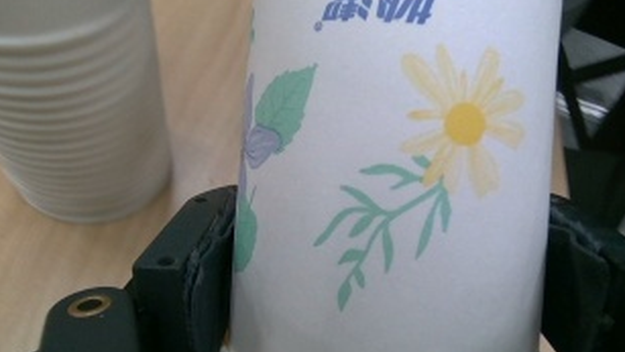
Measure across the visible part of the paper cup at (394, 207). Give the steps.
Physical size ≈ 5.1 cm
Opposite edges: (238, 202), (545, 213)
Size in the image = √((545 − 238)² + (213 − 202)²) = 307 px
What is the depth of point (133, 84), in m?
0.161
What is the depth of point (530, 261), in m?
0.070
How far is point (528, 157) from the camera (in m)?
0.069
